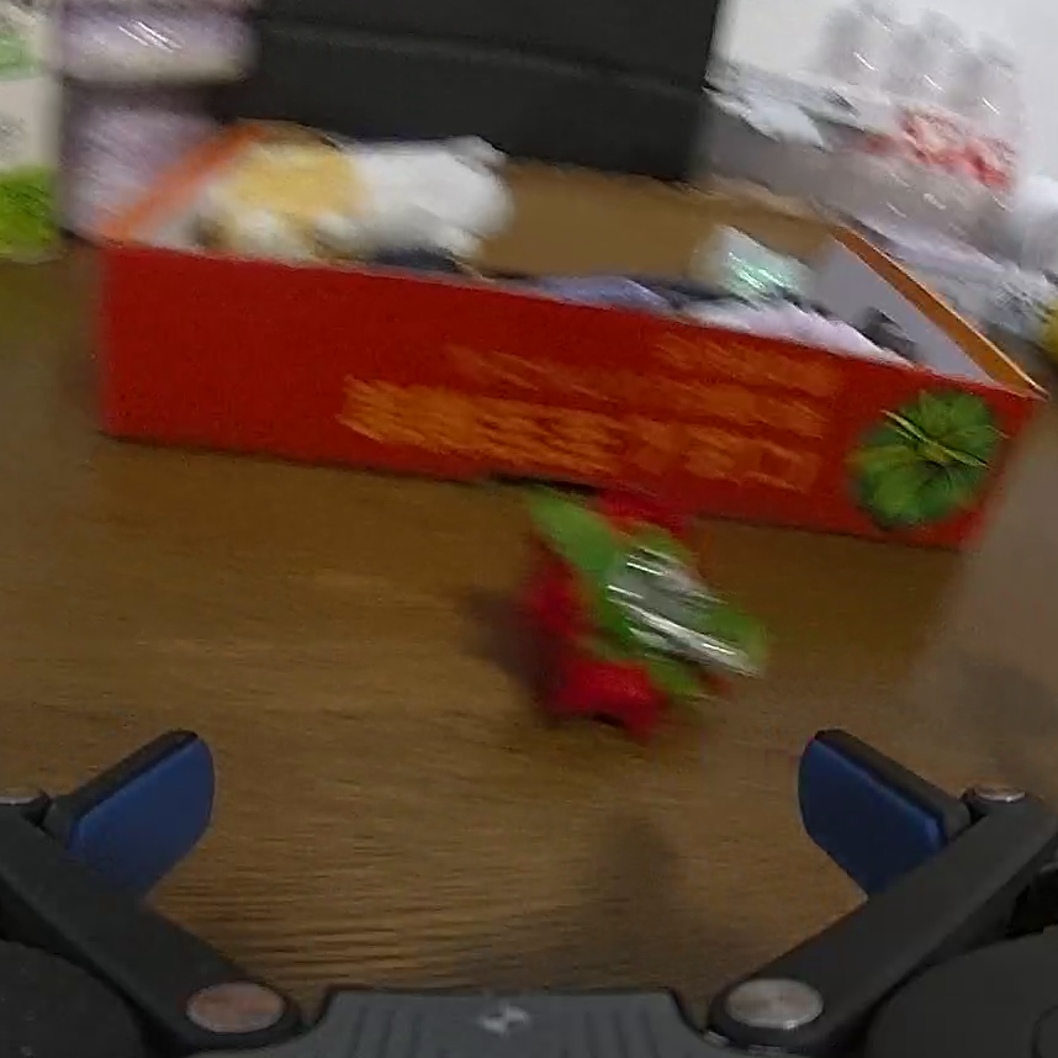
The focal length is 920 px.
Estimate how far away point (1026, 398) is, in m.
0.292
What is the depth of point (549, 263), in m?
0.494
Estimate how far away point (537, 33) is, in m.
0.457
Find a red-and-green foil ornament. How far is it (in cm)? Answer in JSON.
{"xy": [628, 611], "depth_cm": 20.7}
